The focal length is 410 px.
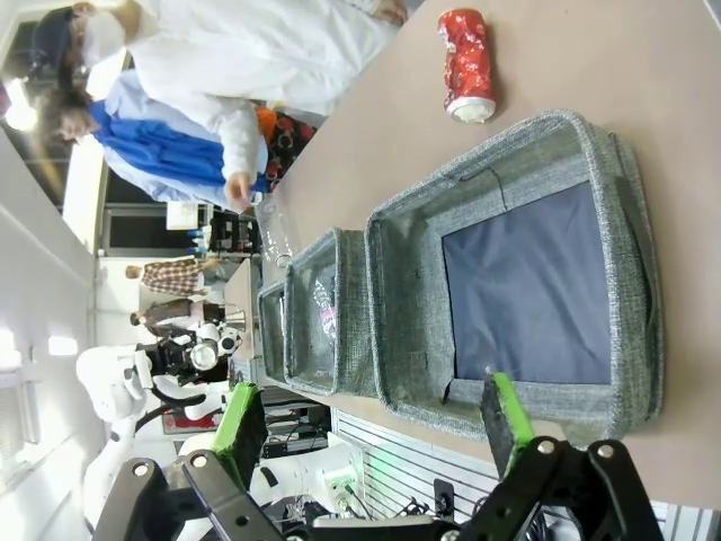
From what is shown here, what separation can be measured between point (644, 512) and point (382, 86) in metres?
0.65

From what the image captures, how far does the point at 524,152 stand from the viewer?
292mm

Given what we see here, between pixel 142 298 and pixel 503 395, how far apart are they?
5794mm

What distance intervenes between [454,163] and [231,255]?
215.58 inches

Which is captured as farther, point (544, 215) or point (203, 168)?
point (203, 168)

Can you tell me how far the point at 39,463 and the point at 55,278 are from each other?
1.94m

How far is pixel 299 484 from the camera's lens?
0.95 meters

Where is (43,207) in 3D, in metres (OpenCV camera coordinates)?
(-3.072, -0.685, 3.035)

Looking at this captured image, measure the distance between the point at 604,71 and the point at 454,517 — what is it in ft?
2.36

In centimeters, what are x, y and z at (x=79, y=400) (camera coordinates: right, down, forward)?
(-316.4, 136.6, 365.2)

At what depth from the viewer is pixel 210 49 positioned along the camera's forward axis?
719 mm

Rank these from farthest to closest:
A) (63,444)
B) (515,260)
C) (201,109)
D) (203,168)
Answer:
(63,444)
(203,168)
(201,109)
(515,260)

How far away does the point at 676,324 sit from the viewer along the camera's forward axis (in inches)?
8.74

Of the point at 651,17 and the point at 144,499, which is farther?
the point at 651,17

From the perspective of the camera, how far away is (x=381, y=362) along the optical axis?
0.44 m

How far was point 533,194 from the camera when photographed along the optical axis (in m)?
0.33

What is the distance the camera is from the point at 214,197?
1.33 metres

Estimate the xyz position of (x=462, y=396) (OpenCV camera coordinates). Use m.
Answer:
(0.110, 0.128, 0.422)

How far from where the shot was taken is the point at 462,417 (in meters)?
0.34

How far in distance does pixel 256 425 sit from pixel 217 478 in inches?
1.67

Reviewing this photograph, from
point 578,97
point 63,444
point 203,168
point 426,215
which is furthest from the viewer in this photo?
point 63,444

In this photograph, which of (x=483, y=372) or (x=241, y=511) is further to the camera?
(x=483, y=372)

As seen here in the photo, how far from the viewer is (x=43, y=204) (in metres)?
3.02
